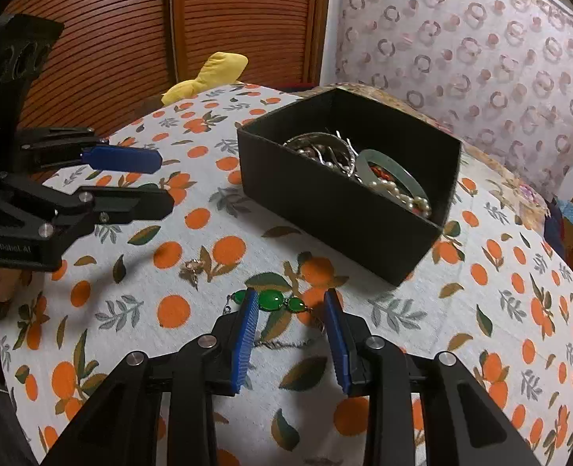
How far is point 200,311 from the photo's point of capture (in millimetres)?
125

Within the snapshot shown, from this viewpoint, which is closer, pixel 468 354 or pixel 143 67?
pixel 468 354

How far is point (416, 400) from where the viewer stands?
3.66 inches

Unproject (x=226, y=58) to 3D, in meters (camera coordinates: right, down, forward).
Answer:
(-0.145, -0.413, 0.455)

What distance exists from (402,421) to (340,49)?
2399mm

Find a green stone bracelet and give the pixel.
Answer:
(272, 300)

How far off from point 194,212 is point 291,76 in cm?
117.4

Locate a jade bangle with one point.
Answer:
(395,170)

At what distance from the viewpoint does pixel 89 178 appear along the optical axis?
7.97 inches

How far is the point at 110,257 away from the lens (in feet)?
0.466

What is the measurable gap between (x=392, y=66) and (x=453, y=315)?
2.106 metres

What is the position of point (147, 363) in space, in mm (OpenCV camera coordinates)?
(-47, 43, 63)

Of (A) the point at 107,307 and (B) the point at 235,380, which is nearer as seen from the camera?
(B) the point at 235,380

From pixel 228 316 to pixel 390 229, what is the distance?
0.281ft

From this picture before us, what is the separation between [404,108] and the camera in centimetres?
106.8

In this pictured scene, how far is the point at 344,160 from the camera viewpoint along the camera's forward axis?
16.4 centimetres

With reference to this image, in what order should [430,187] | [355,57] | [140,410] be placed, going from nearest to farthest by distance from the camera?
[140,410] → [430,187] → [355,57]

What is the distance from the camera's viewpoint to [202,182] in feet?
0.630

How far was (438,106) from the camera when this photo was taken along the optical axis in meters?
1.453

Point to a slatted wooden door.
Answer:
(221, 16)
